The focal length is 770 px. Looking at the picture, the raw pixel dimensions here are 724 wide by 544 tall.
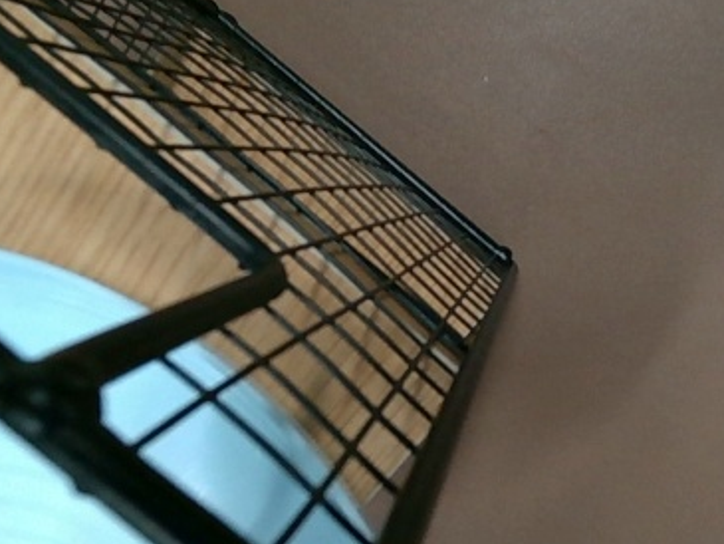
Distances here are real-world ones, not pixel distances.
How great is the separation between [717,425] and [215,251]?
0.719 feet

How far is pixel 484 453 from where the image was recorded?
11.95 inches

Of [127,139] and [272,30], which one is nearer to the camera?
[127,139]

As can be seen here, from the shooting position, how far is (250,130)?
223 mm

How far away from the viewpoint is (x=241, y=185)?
0.136 m

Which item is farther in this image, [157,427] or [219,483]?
[219,483]

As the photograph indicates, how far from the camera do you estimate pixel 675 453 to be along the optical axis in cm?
28.5

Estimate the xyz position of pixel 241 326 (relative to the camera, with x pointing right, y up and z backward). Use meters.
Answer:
(-0.021, -0.010, -0.140)

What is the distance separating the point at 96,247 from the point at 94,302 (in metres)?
0.024

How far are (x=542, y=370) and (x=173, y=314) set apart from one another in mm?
239

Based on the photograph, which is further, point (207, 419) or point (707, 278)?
point (707, 278)

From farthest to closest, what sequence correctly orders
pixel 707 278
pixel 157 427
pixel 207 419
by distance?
pixel 707 278, pixel 207 419, pixel 157 427

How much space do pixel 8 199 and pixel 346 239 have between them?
2.54 inches

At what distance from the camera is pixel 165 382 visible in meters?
0.141

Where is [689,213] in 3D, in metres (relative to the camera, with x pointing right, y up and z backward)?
(0.120, 0.022, -0.273)

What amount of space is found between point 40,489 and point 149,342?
0.107 meters

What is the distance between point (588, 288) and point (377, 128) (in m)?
0.101

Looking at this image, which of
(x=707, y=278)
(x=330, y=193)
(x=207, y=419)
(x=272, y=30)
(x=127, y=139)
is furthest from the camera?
(x=272, y=30)

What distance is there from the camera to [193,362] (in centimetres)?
13.0

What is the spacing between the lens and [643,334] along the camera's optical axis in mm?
282

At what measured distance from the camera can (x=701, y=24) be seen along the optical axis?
0.867 feet

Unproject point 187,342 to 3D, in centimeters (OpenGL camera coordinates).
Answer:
(-1.6, -0.7, -7.5)

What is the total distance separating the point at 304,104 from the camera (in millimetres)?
291
